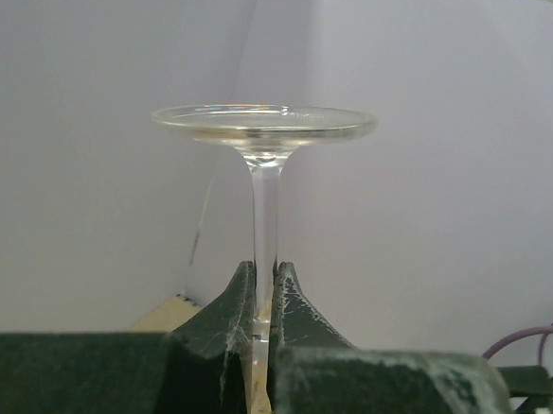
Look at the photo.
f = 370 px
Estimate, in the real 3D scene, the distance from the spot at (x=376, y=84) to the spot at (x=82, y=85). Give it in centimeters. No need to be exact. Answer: 54 cm
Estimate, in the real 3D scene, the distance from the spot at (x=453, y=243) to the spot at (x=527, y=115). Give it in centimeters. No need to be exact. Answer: 28 cm
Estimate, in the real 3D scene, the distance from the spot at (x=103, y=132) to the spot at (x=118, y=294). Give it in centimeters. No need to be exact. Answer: 38 cm
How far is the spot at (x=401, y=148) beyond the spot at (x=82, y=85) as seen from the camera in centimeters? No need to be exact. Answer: 22 cm
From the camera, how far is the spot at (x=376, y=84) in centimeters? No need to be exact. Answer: 75 cm
